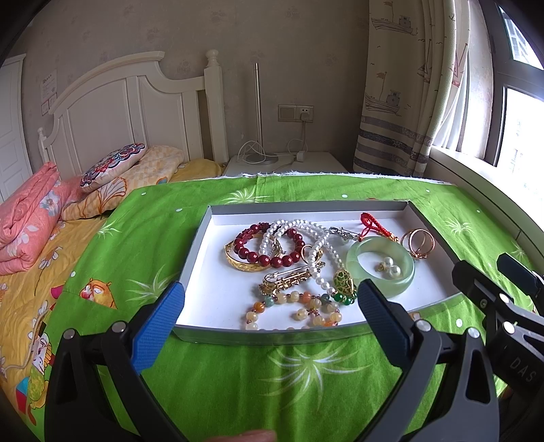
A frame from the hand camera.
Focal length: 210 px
Q1. Now determine: the spot at pixel (423, 191) or the spot at pixel (376, 223), which is farther from the camera? Reply in plain English.
A1. Of the two, the spot at pixel (423, 191) and the spot at pixel (376, 223), the farther is the spot at pixel (423, 191).

Q2. Find the depth of the spot at pixel (346, 79). Reply in plain English.
A2. Measured from the camera, the spot at pixel (346, 79) is 0.815 meters away.

Q3. What's the depth to the spot at pixel (364, 270)? Reply in plain English.
A3. The camera depth at the spot at pixel (364, 270) is 0.186 meters.

Q4. Next: the spot at pixel (359, 167) or the spot at pixel (168, 347), which is closer to the camera? Reply in plain English.
A4. Of the spot at pixel (359, 167) and the spot at pixel (168, 347), the one in front from the camera's view is the spot at pixel (168, 347).

